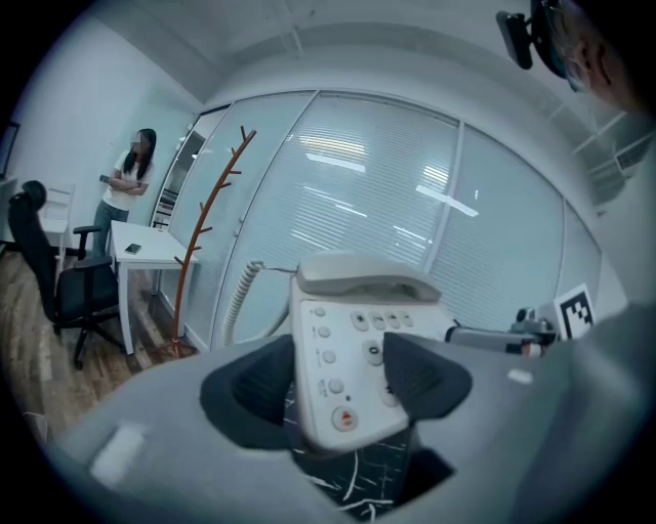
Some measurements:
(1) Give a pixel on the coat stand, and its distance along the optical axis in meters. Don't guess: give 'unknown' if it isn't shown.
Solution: (201,222), 0.766 meters
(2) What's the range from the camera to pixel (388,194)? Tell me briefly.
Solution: Somewhere near 0.801 meters.
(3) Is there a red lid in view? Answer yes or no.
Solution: no
